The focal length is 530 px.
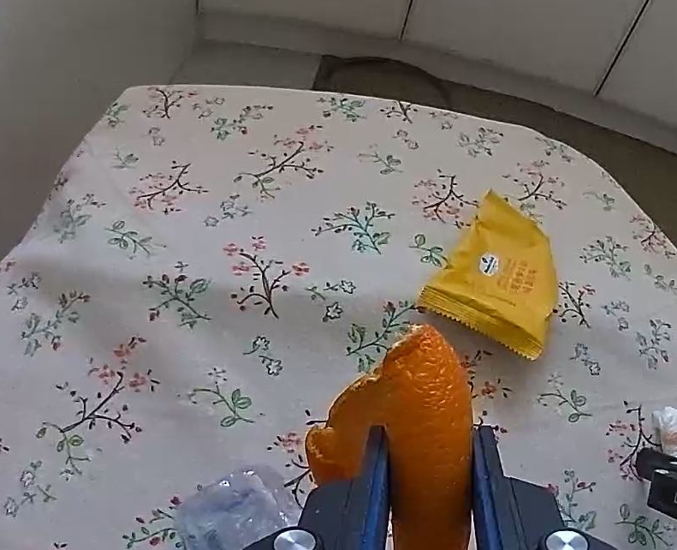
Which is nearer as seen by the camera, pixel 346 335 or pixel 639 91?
pixel 346 335

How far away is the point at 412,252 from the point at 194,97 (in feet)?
0.77

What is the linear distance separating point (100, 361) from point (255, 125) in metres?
0.22

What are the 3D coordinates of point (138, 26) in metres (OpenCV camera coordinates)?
(-0.315, -0.372, 0.695)

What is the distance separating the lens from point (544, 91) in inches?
37.64

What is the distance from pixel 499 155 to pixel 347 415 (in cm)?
35.7

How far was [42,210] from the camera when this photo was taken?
356mm

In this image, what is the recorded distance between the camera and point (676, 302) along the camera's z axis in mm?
360

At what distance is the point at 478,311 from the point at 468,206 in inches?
4.40

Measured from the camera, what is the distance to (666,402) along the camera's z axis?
0.30m

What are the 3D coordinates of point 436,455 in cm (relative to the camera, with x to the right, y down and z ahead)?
(1.9, 3.6, 10.0)

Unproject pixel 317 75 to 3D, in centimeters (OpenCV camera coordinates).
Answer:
(-5.0, -37.1, 94.4)

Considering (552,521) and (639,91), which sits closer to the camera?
(552,521)

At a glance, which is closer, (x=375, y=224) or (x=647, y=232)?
(x=375, y=224)

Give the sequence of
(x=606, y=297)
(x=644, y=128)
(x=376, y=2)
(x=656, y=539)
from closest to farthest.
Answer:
(x=656, y=539) < (x=606, y=297) < (x=376, y=2) < (x=644, y=128)

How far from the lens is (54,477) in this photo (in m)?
0.23

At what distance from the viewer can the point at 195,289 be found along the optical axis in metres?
0.29

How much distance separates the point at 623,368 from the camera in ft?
1.01

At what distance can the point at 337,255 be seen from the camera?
32.6cm

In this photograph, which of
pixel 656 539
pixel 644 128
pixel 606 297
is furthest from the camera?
pixel 644 128

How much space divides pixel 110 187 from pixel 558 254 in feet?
1.08

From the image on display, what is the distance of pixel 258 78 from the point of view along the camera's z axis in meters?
0.93

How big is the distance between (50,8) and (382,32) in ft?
2.02
